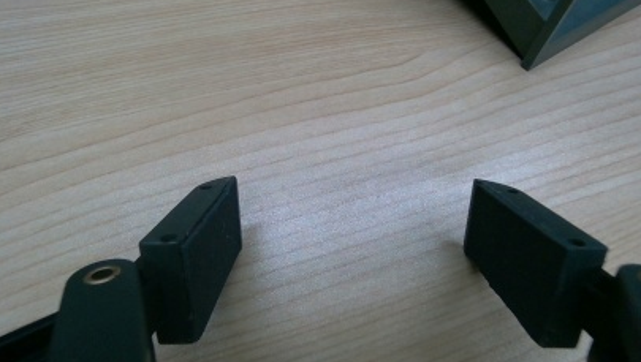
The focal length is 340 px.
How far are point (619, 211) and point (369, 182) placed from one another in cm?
8.3

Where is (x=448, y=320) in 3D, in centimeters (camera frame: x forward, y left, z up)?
(9.7, -3.6, -4.0)

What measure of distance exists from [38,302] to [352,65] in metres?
0.13

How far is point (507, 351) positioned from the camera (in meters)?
0.09

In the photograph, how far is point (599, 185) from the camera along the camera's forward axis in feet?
0.39

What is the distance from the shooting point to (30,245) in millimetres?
105

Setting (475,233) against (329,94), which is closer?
(475,233)

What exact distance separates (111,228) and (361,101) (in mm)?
98

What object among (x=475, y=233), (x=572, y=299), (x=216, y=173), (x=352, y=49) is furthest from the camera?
(x=352, y=49)

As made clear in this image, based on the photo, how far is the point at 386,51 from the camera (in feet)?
0.49

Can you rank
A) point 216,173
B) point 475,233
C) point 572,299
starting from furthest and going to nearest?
point 216,173 > point 475,233 > point 572,299

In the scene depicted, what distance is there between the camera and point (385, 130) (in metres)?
0.13

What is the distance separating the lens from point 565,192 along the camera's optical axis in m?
0.12

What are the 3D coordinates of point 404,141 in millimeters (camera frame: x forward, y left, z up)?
(126, -31, 15)

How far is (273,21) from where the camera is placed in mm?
158

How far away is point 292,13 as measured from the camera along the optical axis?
16.1 centimetres

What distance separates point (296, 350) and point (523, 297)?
58 mm

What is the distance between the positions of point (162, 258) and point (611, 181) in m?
0.14

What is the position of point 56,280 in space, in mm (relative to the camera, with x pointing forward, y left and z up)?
(100, 78, -29)

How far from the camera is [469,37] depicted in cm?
15.4

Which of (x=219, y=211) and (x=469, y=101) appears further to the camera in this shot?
(x=469, y=101)

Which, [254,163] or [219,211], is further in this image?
[254,163]
